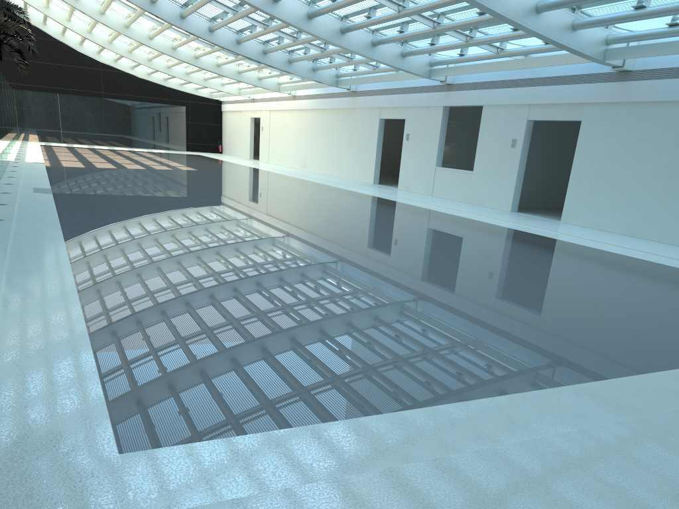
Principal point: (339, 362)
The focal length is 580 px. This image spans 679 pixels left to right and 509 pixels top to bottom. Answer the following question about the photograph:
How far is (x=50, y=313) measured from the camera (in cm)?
454

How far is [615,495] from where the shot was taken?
2630 millimetres

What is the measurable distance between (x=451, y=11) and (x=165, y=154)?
23693mm

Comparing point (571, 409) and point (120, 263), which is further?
point (120, 263)

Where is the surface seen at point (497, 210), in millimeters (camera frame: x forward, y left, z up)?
(15458, -4229, 4056)

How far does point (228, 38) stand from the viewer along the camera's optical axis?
1935 cm

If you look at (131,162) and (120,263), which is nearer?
(120,263)

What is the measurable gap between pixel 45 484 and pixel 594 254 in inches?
374

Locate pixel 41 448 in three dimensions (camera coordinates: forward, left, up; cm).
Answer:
(268, 138, -40)

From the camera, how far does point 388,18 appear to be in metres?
13.0

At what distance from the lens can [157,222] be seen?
9.32 metres

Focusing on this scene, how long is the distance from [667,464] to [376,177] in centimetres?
1988

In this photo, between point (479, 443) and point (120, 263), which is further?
point (120, 263)

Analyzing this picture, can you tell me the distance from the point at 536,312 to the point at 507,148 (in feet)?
35.9

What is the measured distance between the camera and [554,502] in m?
2.53

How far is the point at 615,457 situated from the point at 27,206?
9.95 meters

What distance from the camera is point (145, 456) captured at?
270cm

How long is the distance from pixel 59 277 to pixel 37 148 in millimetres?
26074

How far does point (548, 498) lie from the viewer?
2.56 m

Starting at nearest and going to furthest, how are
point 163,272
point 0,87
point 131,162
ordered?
point 163,272 → point 0,87 → point 131,162

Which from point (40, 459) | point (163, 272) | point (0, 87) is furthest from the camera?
point (0, 87)

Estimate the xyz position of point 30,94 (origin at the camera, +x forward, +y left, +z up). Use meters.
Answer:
(31.77, 16.96, 14.71)

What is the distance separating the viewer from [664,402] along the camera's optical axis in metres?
3.77
